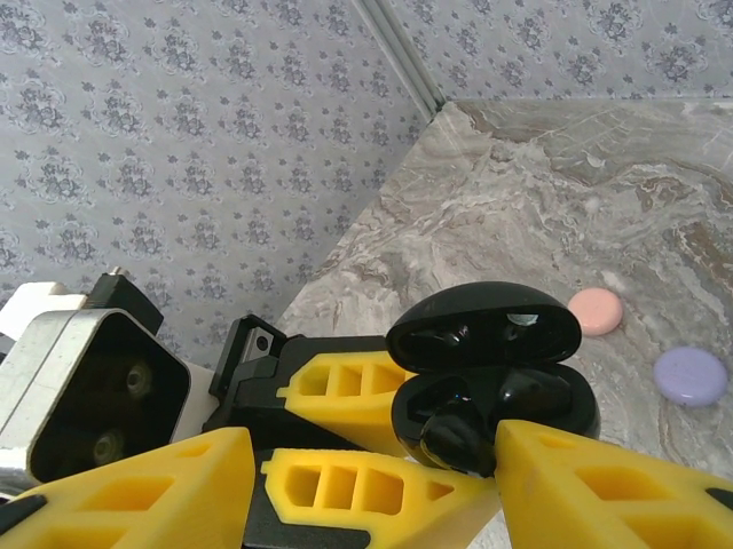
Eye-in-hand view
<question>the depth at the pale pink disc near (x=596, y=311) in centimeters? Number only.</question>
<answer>42.9</answer>
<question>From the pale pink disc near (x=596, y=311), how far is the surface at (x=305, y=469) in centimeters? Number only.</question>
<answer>38.5</answer>
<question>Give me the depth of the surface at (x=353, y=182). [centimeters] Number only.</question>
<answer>84.0</answer>
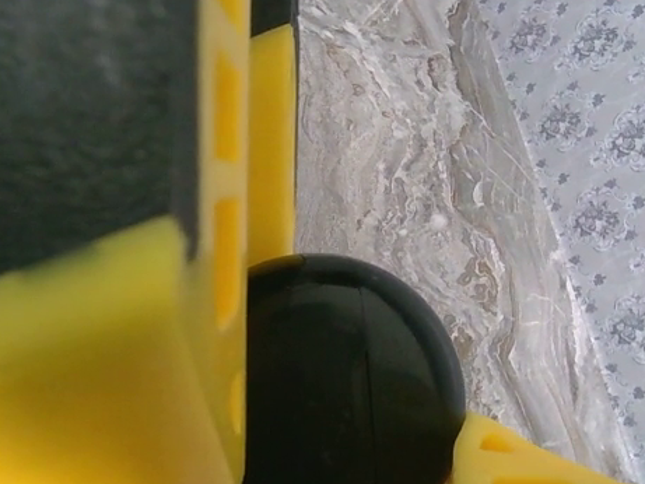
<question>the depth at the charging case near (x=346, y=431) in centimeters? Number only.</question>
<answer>7.8</answer>
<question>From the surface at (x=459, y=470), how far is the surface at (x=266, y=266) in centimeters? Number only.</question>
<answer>4.0</answer>
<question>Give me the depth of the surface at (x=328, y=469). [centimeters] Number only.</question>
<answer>7.9</answer>
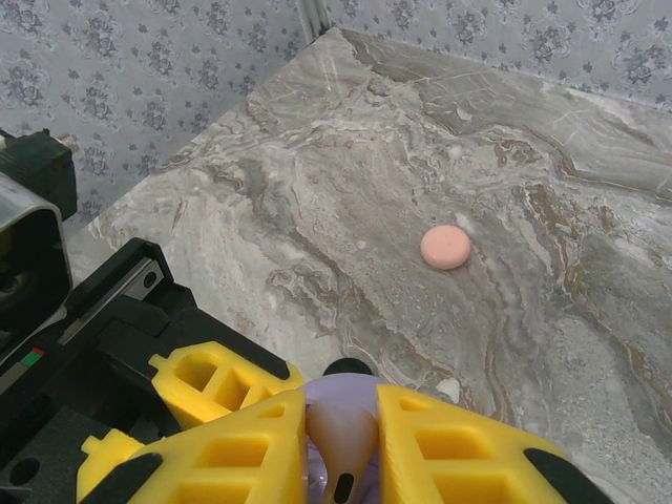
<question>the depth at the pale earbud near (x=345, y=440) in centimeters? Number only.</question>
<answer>8.7</answer>
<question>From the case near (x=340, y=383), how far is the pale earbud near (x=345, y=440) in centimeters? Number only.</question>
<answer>1.4</answer>
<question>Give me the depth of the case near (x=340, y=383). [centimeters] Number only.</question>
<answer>9.8</answer>
